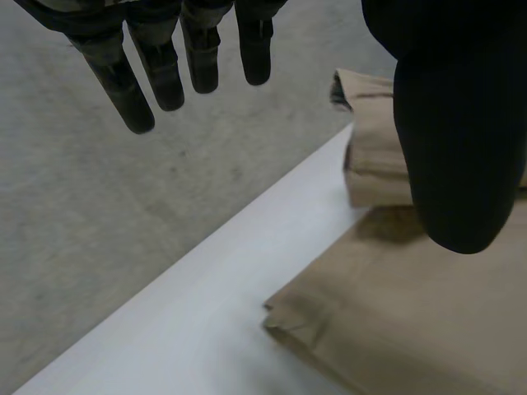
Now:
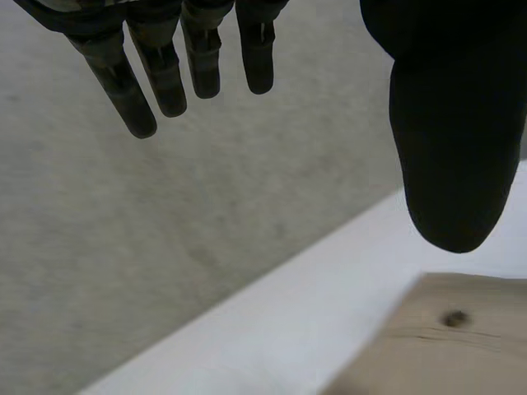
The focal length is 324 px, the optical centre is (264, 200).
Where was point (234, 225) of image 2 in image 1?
[189, 174]
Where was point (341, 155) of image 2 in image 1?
[291, 92]
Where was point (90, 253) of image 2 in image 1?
[39, 221]
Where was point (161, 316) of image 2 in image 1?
[128, 274]
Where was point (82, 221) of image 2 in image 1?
[22, 189]
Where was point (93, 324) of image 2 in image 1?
[57, 292]
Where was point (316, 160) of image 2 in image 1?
[266, 100]
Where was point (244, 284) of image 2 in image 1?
[208, 232]
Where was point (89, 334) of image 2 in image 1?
[54, 302]
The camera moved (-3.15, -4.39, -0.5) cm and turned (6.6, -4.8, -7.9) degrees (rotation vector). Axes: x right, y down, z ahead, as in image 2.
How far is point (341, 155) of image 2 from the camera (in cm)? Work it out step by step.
In image 1: (291, 92)
Lens distortion: small
With the camera's turn undone = (291, 92) rotated by (-6.6, 4.8, 7.9) degrees = (329, 137)
Parallax in y = 137 - 155 = -18 px
Pixels from centre = 137 - 200 = -63 px
Depth = (focal length * move down - pixels from centre * move ahead) / parallax = (324 * (-4.39) - (-63) * (-0.5)) / (-18) = (-1422.36 - 31.5) / (-18) = -1453.86 / (-18) = 80.8 cm
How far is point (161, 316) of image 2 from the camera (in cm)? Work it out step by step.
In image 1: (128, 274)
Lens distortion: small
With the camera's turn undone = (128, 274) rotated by (-6.6, 4.8, 7.9) degrees = (144, 293)
Parallax in y = 293 - 316 = -23 px
Pixels from centre = 293 - 200 = 93 px
Depth = (focal length * move down - pixels from centre * move ahead) / parallax = (324 * (-4.39) - 93 * (-0.5)) / (-23) = (-1422.36 - (-46.5)) / (-23) = -1375.86 / (-23) = 59.8 cm
